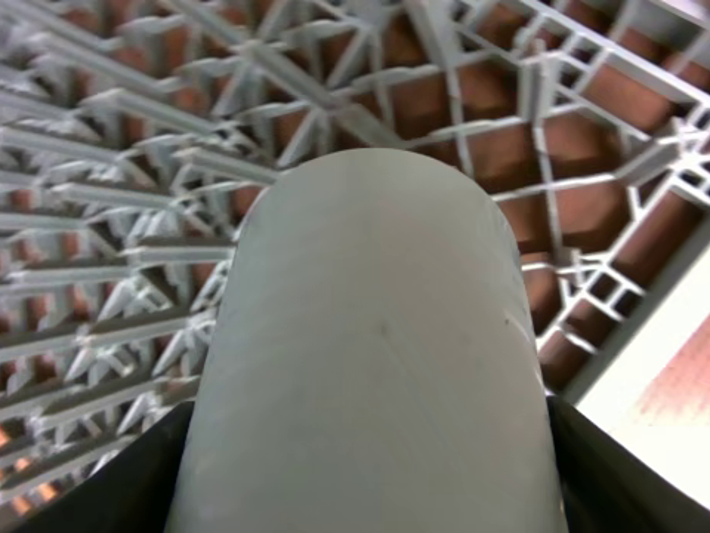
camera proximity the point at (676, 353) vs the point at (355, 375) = point at (355, 375)
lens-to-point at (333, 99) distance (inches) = 11
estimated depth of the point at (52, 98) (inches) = 13
